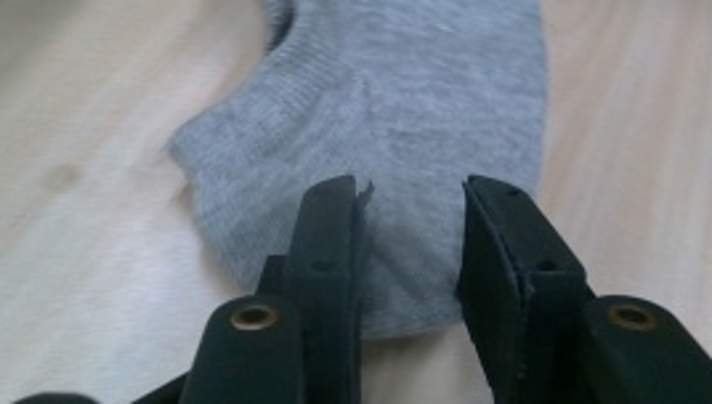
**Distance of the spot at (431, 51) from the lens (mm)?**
approx. 127mm

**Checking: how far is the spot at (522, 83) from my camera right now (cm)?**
approx. 13cm

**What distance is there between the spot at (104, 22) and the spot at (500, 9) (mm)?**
approx. 95mm

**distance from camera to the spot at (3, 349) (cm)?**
approx. 10cm

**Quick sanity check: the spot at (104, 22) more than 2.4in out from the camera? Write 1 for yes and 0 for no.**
1

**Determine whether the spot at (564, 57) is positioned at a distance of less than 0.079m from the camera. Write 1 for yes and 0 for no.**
0

